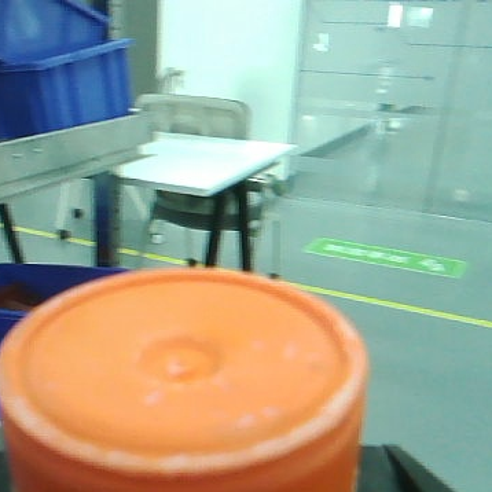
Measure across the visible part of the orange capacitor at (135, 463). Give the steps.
True span ≈ 4.0 cm
Endpoints: (8, 463), (358, 463)
Apparent span = 358 - 8 = 350 px
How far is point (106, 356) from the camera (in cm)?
8.3
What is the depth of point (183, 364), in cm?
8.2
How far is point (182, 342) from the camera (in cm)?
8.6
